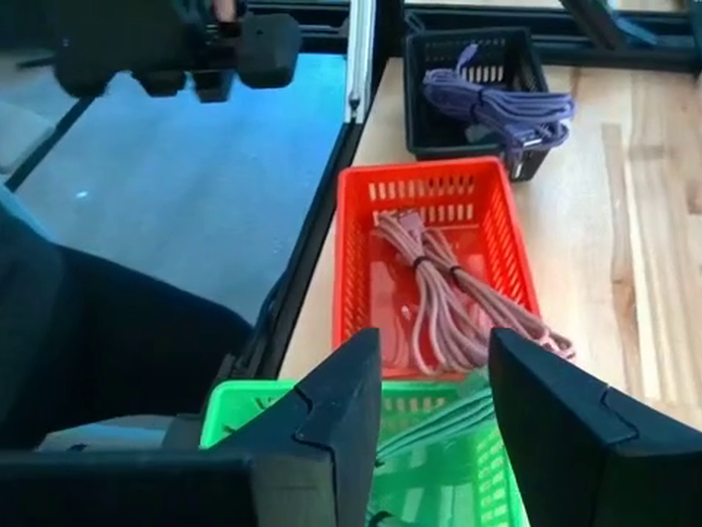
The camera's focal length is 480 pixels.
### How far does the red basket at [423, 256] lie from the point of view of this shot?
About 29.5 cm

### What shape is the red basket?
The red basket is rectangular with an open top.

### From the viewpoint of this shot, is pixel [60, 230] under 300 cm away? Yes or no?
Yes

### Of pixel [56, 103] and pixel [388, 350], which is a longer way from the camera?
Pixel [56, 103]

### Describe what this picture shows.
A gripper reaches over a wooden tabletop where green, red and black plastic baskets hold bundled cables, with part of a person and more equipment at the left.

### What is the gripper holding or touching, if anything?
It seems to have a green cable between its jaws, though it's hard to tell whether they are gripping it.

